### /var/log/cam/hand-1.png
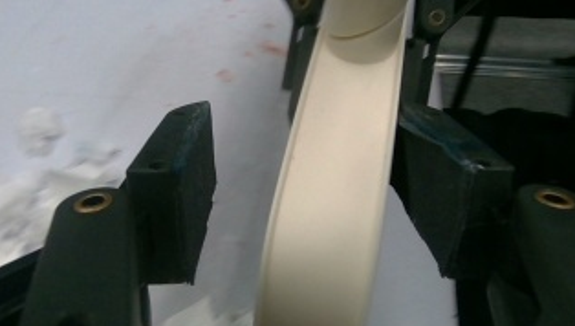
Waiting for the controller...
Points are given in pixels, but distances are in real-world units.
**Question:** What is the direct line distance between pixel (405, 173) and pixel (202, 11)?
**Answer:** 12.0 inches.

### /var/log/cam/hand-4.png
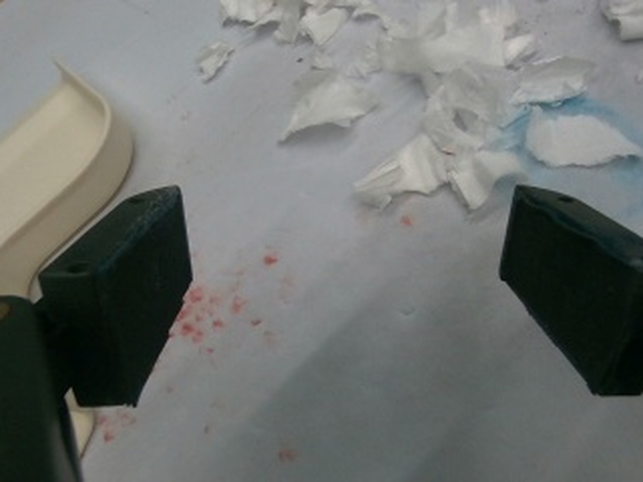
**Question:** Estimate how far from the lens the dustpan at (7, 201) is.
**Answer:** 7.8 inches.

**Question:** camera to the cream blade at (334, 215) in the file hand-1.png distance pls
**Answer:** 3.5 inches.

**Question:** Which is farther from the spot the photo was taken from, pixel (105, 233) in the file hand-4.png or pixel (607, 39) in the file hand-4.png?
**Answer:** Pixel (607, 39) in the file hand-4.png.

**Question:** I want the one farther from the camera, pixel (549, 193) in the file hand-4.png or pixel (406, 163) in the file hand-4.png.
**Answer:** Pixel (406, 163) in the file hand-4.png.

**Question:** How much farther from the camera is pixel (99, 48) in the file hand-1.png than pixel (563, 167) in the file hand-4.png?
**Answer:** 7.8 inches.

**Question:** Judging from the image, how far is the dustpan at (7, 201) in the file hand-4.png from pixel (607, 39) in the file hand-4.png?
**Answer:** 9.9 inches.

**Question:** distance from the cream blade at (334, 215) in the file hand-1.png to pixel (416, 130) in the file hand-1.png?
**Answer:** 1.1 inches.

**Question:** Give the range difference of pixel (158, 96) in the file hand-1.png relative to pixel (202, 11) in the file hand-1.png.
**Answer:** -2.5 inches.

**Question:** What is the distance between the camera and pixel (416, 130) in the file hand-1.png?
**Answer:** 3.7 inches.

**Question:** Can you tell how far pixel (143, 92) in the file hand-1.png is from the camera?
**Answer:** 11.5 inches.

